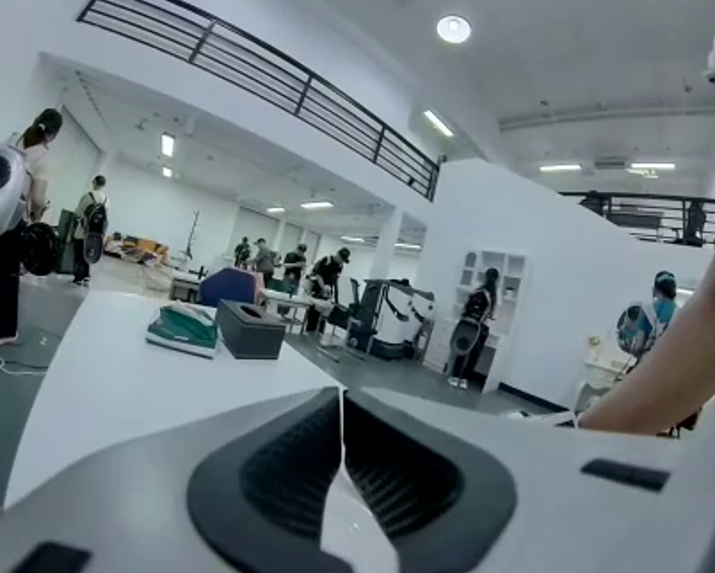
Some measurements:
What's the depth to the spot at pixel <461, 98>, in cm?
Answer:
439.1 centimetres
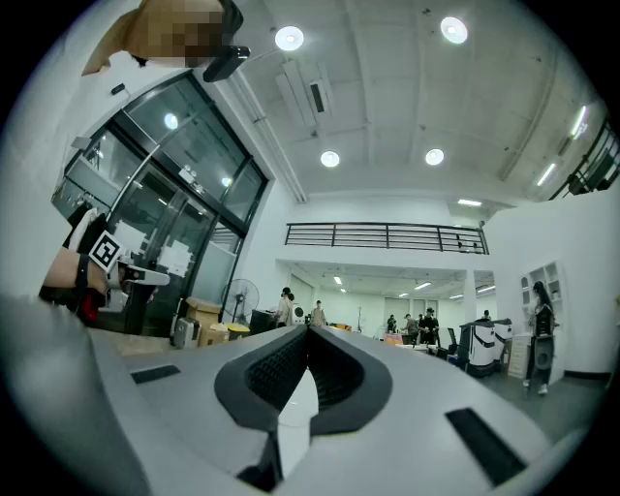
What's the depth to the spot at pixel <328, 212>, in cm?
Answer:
464.5 centimetres
